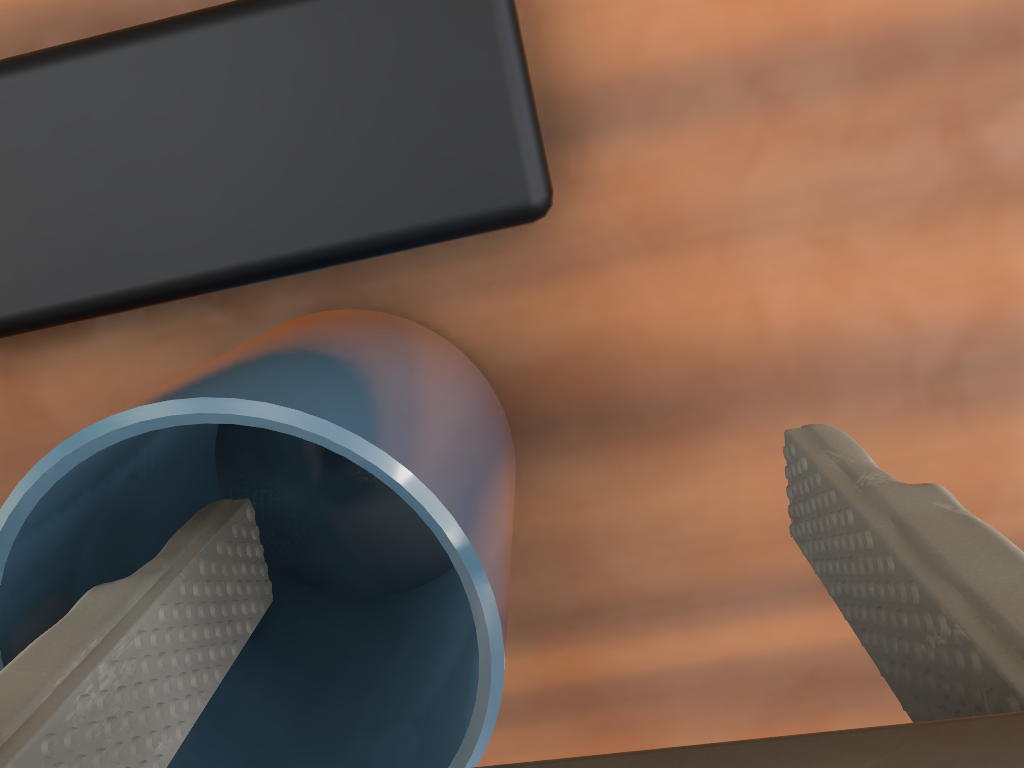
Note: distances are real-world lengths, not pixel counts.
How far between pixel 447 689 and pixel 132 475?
0.253 feet

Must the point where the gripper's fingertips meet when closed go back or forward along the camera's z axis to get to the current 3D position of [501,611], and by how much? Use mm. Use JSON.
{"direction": "back", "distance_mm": 43}

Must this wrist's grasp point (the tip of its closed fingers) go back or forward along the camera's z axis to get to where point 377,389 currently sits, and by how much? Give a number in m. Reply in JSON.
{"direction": "back", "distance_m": 0.028}

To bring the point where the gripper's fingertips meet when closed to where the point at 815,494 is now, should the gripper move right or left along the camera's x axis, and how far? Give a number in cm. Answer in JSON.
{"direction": "right", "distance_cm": 5.3}

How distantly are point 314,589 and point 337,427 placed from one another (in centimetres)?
11.9

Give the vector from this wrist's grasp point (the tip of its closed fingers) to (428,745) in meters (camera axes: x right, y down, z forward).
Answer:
(-0.017, 0.038, -0.023)

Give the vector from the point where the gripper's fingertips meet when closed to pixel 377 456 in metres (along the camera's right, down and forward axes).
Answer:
(-0.022, -0.017, -0.053)

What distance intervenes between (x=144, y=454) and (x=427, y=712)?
0.078 m

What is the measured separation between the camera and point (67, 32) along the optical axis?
8.24 inches

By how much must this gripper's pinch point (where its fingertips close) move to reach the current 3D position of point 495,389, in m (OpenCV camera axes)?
(-0.006, -0.026, 0.043)

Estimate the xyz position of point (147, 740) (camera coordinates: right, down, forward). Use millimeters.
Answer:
(-55, 54, 132)

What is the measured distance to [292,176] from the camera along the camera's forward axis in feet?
0.632

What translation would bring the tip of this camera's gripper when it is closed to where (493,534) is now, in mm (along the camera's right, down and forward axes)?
(-5, -2, -31)

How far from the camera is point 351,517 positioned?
0.757ft

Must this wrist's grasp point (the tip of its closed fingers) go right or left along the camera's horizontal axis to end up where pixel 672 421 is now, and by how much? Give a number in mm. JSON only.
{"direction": "right", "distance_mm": 40}

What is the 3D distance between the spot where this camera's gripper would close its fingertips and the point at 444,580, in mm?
55

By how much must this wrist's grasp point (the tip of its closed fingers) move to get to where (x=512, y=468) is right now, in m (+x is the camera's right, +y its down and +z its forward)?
(-0.001, -0.008, 0.025)

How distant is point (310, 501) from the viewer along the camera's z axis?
23.0 cm

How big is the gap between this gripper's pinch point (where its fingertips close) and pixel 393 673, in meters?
0.049

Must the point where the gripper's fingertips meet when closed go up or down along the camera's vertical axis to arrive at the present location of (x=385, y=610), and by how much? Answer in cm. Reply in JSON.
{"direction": "down", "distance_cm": 3.1}
